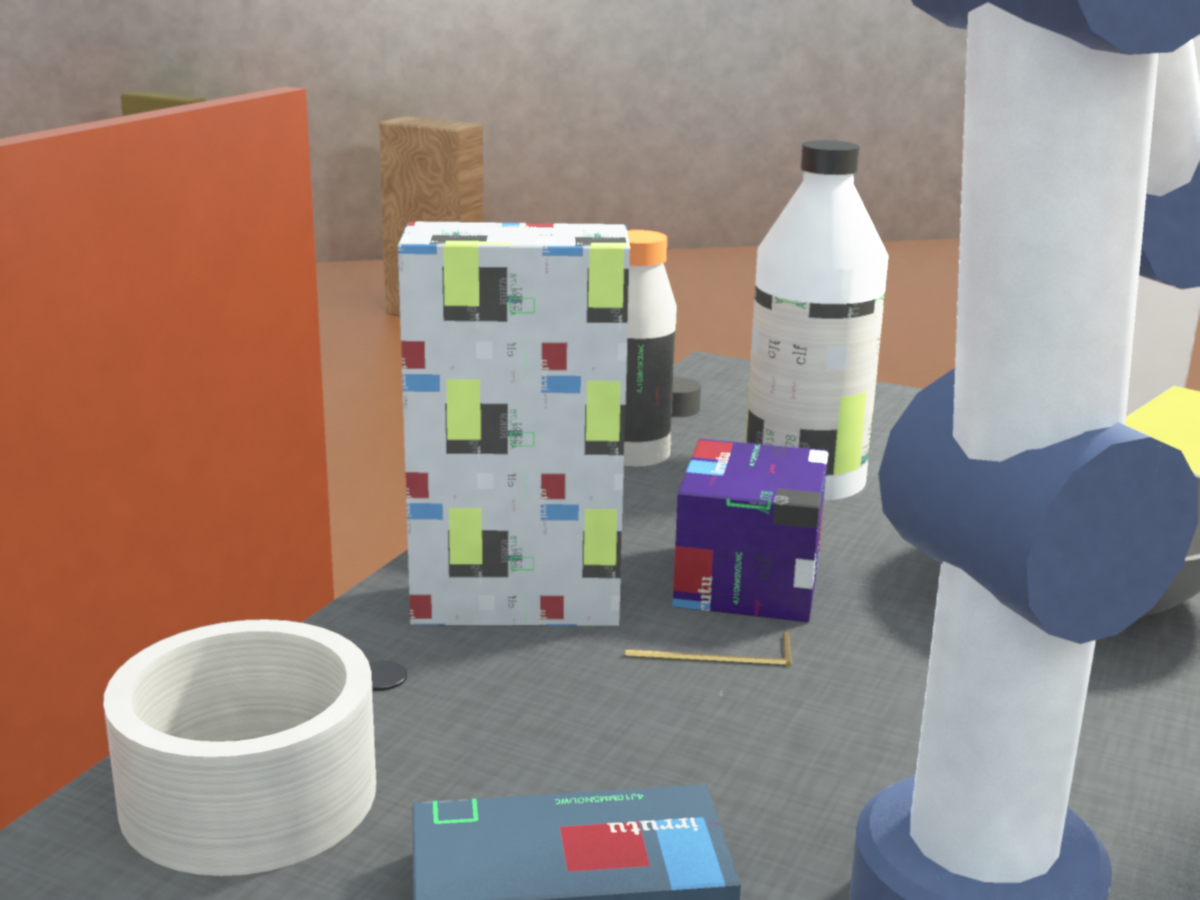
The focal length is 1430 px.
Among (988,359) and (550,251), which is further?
(550,251)

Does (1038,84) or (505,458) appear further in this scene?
(505,458)

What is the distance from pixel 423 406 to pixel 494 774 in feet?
0.53

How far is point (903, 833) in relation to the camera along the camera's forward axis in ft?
1.52

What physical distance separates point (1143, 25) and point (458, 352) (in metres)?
0.34

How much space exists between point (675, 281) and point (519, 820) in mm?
3135

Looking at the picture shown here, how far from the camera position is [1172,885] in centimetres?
49.5

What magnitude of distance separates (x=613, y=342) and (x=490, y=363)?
5.3 cm

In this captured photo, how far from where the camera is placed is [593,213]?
3786 mm

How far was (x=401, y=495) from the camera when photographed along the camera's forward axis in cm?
231.4

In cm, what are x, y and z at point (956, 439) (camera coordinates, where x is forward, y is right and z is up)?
(40.8, 10.1, 0.3)

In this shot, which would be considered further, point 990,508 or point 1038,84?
point 990,508

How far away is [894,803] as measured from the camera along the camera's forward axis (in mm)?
477

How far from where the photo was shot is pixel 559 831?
48.1 centimetres

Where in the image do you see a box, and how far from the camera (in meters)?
(749, 529), 0.653 meters

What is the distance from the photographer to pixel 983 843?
0.44 m

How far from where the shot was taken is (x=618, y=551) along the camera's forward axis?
64.3cm

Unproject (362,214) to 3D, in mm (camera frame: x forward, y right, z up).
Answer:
(3649, -604, 599)
